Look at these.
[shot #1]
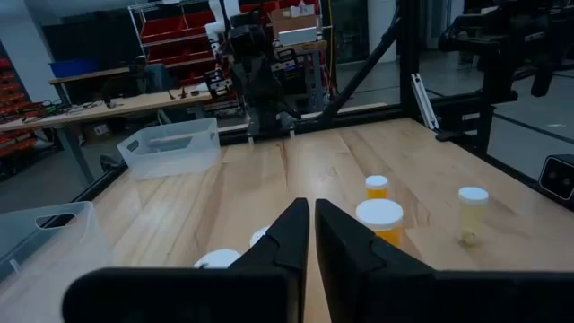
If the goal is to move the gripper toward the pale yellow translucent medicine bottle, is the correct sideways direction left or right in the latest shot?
right
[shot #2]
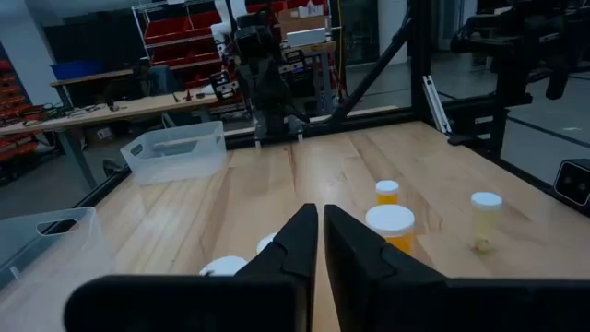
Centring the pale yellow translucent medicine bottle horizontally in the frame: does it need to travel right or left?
left
